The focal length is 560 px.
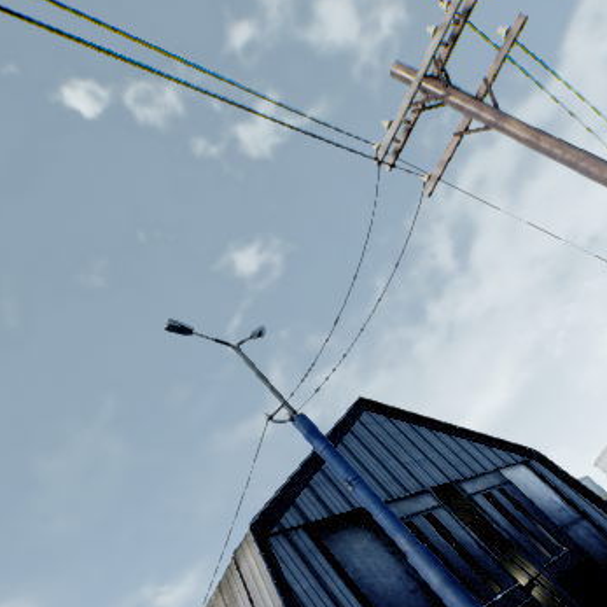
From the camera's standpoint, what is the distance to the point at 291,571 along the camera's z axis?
54.3 feet

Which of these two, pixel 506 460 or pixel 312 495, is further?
pixel 506 460

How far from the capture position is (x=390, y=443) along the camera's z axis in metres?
26.7

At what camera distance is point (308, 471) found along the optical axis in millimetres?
21739

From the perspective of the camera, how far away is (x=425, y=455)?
2719 cm

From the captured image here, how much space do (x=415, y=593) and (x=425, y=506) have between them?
185 inches

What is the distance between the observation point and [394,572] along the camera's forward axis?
1912 centimetres

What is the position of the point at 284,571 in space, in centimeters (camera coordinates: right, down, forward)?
(-60, 843, 1642)

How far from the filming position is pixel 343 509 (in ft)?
67.1

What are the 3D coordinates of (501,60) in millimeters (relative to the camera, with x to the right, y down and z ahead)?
(2546, -3000, 7658)

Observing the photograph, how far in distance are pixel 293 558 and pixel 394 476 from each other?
8.39 meters

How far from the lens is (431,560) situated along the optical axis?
21.4 feet

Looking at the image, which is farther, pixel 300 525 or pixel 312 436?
pixel 300 525

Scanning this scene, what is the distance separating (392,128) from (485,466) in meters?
25.1

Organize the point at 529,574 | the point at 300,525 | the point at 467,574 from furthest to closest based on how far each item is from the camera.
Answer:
the point at 529,574 → the point at 467,574 → the point at 300,525

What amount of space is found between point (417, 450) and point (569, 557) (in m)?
8.66

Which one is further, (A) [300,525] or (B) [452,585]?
(A) [300,525]

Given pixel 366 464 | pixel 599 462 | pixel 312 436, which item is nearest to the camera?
pixel 312 436

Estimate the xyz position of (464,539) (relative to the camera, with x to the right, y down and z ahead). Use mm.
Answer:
(6766, 9917, 21766)

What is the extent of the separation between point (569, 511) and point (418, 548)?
26.9 m

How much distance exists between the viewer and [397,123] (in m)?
8.40

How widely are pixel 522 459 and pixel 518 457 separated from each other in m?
0.25

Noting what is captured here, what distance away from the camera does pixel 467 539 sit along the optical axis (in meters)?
21.9
